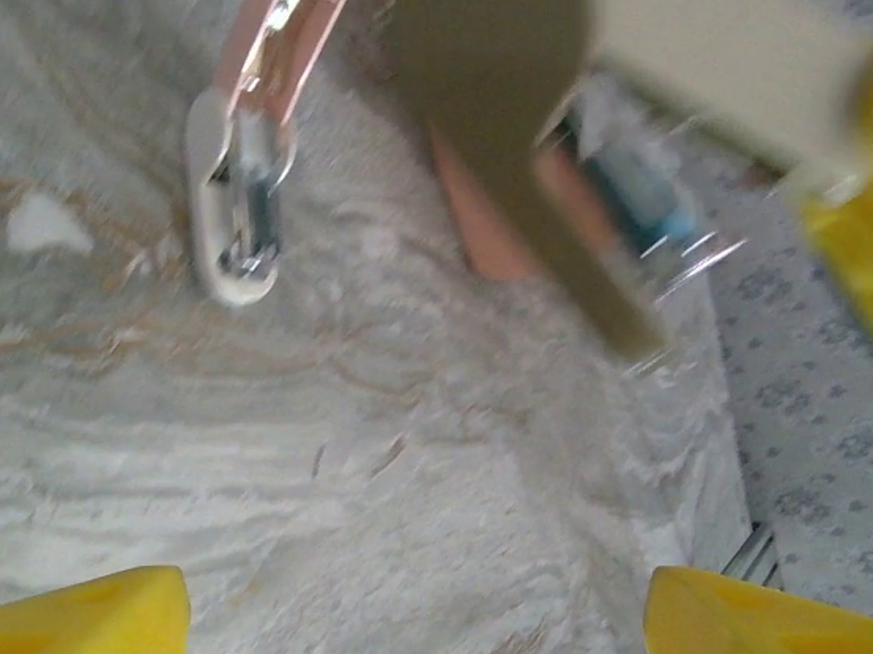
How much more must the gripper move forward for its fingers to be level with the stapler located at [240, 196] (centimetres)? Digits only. 13.5
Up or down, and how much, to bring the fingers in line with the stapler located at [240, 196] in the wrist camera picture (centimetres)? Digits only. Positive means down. -3.6
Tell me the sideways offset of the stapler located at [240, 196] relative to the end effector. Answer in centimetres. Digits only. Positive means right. -5.7
